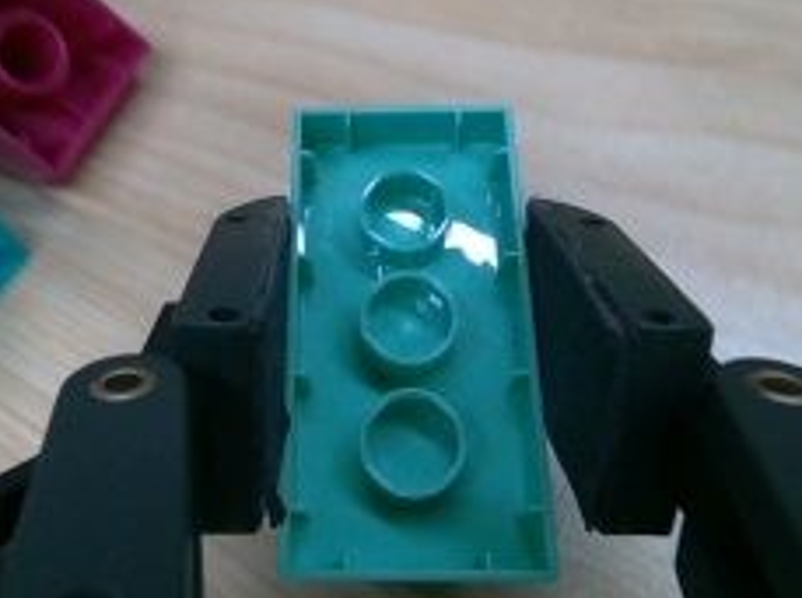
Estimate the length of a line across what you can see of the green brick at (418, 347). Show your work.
Physical size ≈ 6.0 cm
Edge pixels: (418, 110), (418, 578)
Size in pixels = 578 − 110 = 468 px
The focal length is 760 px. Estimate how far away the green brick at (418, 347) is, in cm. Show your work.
Depth = focal length × physical size / size in pixels = 760 × 6.0 / 468 = 9.7 cm
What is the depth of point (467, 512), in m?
0.08
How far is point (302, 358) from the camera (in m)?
0.09
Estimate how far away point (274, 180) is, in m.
0.14
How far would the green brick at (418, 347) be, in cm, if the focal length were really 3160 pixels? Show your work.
Depth = focal length × physical size / size in pixels = 3160 × 6.0 / 468 = 40.5 cm
